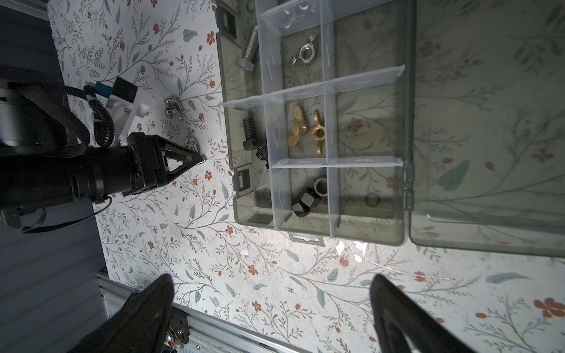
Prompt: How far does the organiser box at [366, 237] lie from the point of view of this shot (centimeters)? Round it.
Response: 20 cm

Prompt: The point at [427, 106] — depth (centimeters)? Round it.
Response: 20 cm

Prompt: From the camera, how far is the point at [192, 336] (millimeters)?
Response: 443 mm

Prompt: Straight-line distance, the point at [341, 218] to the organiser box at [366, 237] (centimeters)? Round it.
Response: 5 cm

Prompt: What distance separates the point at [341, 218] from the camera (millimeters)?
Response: 248 mm

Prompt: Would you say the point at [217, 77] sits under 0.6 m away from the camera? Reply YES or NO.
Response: YES

